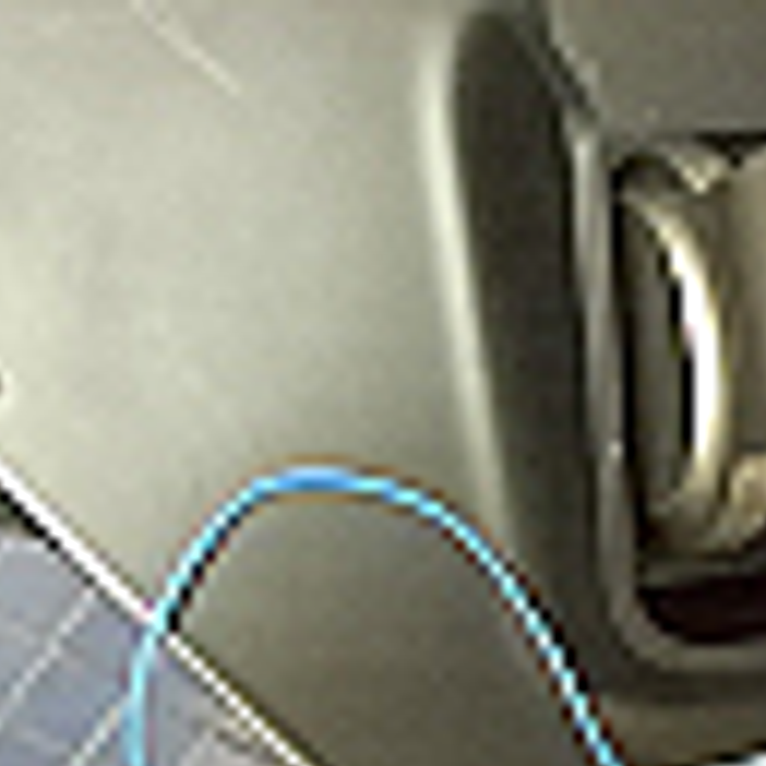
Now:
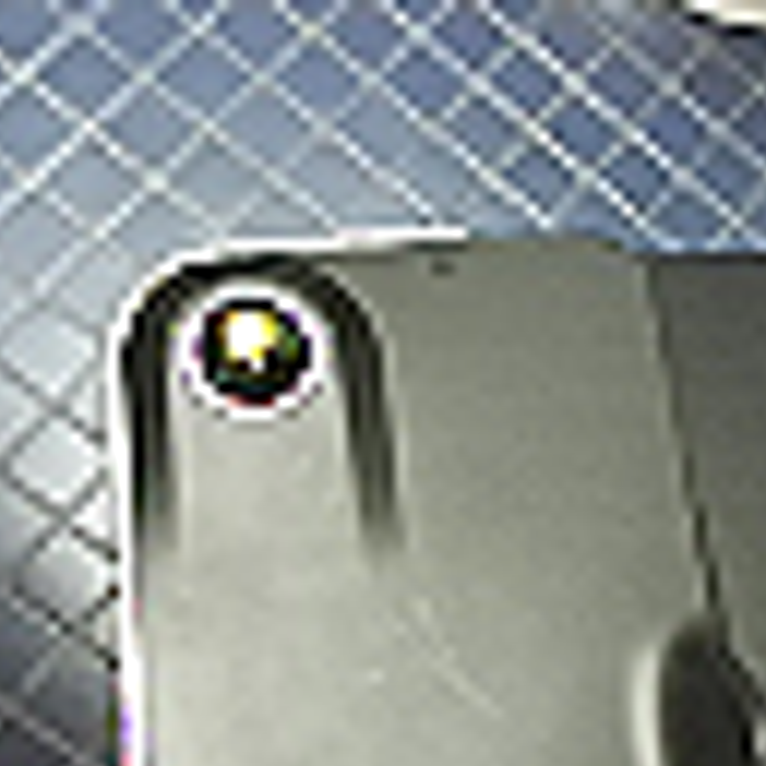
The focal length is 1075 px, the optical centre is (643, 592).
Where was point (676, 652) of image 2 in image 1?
[474, 31]
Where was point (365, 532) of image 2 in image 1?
out of view
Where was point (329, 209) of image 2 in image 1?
out of view
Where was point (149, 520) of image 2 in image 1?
out of view
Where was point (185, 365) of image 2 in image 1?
out of view
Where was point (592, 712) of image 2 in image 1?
[367, 104]
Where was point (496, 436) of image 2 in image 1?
out of view
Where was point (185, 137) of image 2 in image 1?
out of view
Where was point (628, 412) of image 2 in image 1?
out of view
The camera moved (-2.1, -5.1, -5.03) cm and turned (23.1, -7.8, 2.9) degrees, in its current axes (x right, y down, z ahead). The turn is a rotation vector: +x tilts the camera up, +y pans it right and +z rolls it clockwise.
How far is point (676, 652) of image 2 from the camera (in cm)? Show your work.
Match in image 1: (474, 31)
Lens distortion: small
Corrected for the turn = (474, 31) rotated by (-23.1, 7.8, -2.9) degrees = (619, 516)
Disparity in y = 516 - 652 = -136 px
Pixels from centre = 516 - 592 = -76 px
Depth = (focal length × move down - pixels from centre × move ahead) / disparity = (1075 × (-5.1) - (-76) × (-5.03)) / (-136) = (-5482.5 - 382.28) / (-136) = -5864.78 / (-136) = 43.1 cm
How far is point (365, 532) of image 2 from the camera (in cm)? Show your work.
Match in image 1: out of view, so can't triangulate
Depth ≈ 42.1 cm
